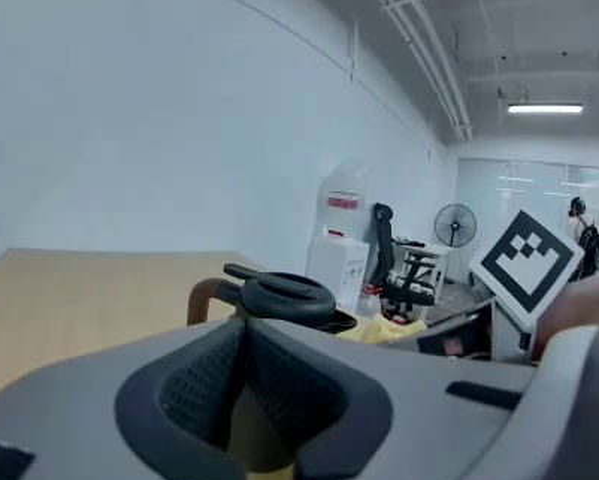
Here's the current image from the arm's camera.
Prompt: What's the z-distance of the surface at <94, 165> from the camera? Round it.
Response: Maybe 62 cm.

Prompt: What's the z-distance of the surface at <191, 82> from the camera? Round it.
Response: Maybe 81 cm.

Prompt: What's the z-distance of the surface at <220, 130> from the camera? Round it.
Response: Maybe 97 cm.

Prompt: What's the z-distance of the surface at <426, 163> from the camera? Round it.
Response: Maybe 320 cm.

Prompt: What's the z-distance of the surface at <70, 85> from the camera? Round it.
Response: Maybe 45 cm.

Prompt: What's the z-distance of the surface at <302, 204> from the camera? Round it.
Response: Maybe 149 cm.

